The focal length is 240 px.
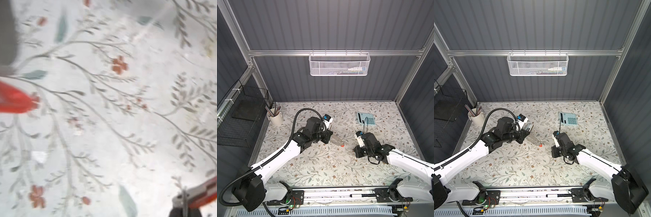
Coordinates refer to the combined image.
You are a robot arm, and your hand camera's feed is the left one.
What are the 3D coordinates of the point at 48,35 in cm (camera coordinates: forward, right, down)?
(23.8, -4.9, -6.1)

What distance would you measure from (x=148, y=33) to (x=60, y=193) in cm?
13.8

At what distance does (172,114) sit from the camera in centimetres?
16.9

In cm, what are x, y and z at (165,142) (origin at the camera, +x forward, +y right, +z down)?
(17.2, 4.0, 2.2)

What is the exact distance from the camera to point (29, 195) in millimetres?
242

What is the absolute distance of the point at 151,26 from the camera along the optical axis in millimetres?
180

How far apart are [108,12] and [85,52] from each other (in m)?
0.036

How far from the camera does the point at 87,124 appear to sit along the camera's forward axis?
0.211 metres

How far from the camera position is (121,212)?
0.191 metres

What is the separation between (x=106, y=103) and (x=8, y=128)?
0.337ft

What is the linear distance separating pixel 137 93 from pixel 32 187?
119mm

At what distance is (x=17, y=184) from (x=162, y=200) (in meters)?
0.134

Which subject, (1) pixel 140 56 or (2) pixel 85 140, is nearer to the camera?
(1) pixel 140 56

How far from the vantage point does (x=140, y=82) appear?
0.184m

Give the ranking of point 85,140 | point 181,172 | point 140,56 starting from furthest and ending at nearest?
1. point 85,140
2. point 140,56
3. point 181,172

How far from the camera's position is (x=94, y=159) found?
0.206m

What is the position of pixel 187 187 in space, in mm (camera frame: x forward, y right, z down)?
(162, 53, 50)

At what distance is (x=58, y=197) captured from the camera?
0.224m

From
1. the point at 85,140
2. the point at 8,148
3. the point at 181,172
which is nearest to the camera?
the point at 181,172

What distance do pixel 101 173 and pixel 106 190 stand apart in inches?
0.46

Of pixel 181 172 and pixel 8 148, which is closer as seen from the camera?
pixel 181 172

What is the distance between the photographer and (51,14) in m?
0.236

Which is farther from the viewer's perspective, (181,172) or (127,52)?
(127,52)
